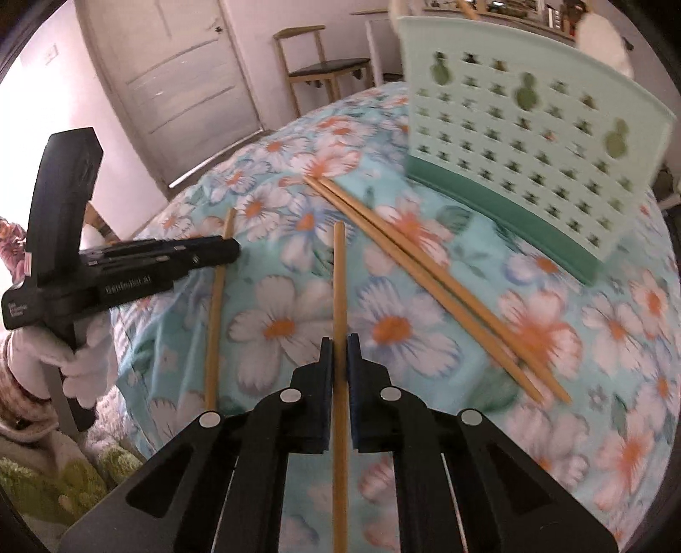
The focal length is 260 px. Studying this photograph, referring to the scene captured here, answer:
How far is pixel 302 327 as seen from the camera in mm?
143

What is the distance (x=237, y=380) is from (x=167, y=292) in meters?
0.106

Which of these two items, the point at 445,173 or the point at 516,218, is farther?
the point at 445,173

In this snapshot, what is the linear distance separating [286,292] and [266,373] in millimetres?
50

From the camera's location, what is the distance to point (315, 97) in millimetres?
1459

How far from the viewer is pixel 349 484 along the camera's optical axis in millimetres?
94

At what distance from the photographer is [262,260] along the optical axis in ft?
0.581

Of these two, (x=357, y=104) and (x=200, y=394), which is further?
(x=357, y=104)

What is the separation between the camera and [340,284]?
14.4 cm

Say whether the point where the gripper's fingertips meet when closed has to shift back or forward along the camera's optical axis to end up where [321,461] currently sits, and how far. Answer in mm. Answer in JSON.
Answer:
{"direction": "back", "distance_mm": 27}

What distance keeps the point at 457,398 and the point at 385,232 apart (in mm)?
110

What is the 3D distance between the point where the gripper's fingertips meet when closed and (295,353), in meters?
0.024

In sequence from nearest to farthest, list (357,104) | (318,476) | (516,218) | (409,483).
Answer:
1. (409,483)
2. (318,476)
3. (516,218)
4. (357,104)

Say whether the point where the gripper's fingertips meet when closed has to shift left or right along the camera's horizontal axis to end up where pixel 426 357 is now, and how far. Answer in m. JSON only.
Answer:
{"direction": "right", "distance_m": 0.044}

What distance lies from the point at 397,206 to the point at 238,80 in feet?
5.973

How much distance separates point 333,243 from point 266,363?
0.085 metres

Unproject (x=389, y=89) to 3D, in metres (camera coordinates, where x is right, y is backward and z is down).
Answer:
(0.091, -0.358, -0.332)

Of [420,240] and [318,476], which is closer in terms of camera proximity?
[318,476]

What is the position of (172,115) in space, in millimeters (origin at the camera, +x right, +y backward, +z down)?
(-1034, -1151, -1044)

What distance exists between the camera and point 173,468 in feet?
0.152

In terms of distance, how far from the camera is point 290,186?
21.5cm

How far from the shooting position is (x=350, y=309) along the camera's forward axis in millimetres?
143

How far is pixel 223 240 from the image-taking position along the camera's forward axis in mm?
174

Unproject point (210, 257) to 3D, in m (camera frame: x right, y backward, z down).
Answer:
(-0.087, -0.164, -0.016)

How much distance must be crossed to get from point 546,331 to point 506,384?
42 millimetres

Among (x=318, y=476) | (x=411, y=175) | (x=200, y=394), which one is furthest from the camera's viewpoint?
(x=411, y=175)

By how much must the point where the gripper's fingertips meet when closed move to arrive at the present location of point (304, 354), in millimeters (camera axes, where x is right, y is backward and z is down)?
(-18, -4, 2)
